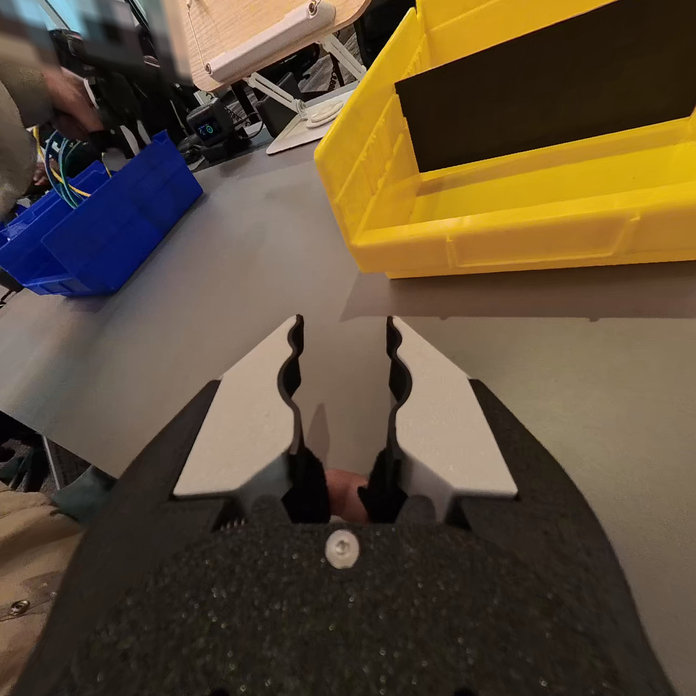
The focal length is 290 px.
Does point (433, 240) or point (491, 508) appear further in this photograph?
point (433, 240)

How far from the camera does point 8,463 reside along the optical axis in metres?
1.432

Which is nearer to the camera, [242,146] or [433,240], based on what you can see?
[433,240]

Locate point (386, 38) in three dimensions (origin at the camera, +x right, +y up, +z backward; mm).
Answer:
(193, 1530, -1446)

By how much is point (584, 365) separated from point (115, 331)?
0.482 meters

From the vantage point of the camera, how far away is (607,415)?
5.12 inches

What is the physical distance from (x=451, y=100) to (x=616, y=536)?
291 millimetres

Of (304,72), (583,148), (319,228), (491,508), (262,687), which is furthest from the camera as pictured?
(304,72)

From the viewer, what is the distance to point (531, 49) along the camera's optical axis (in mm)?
192

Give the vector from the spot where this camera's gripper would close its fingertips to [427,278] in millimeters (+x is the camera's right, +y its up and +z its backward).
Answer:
(60, 37, -65)

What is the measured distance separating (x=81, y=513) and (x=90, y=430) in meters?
0.119

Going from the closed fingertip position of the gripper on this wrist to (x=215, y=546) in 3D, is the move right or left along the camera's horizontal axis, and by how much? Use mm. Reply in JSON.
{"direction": "left", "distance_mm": 22}

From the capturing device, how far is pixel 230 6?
1.275 ft

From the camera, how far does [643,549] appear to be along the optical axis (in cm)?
10.5

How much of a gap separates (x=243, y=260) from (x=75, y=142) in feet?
1.201

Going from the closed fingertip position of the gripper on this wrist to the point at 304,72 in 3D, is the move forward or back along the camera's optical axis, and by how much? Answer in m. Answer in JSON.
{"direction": "forward", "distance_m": 2.569}

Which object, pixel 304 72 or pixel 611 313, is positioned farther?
pixel 304 72

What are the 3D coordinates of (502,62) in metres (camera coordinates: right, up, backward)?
(0.107, 0.197, -0.202)

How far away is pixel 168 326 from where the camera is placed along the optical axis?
33.1cm

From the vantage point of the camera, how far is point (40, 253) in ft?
1.681

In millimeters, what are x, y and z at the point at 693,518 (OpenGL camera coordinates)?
(123, -61, -104)

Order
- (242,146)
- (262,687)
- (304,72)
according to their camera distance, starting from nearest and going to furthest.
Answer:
(262,687) < (242,146) < (304,72)

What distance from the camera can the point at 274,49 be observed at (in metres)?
0.376

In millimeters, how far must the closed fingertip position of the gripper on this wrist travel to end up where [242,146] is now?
694

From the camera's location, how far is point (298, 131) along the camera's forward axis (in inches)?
21.00

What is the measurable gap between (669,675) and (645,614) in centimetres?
1.4

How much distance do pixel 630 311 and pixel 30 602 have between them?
1.426ft
